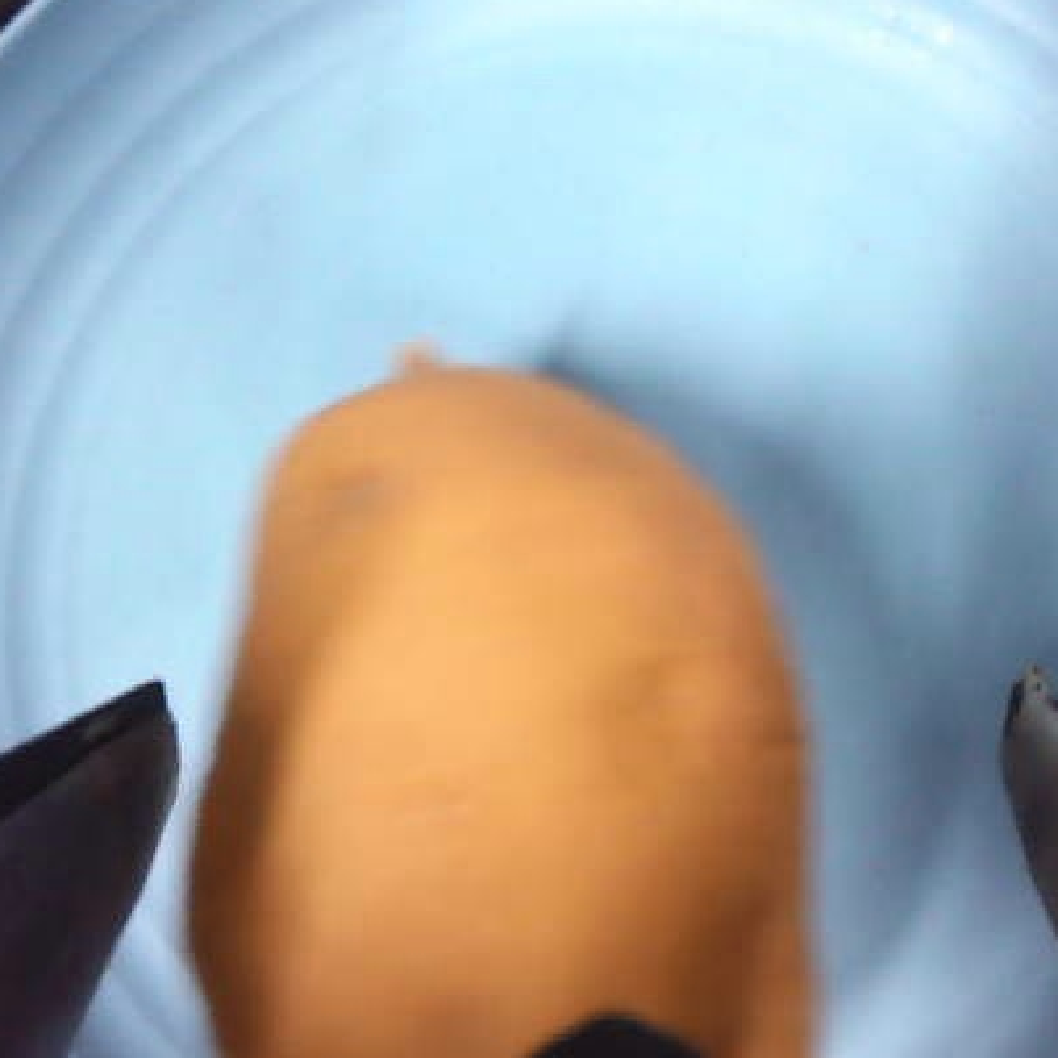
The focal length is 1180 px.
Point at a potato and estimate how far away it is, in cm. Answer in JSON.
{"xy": [509, 727], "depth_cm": 9.9}
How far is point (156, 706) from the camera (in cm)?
12.3
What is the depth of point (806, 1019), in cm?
10.5
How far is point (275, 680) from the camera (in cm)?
11.2
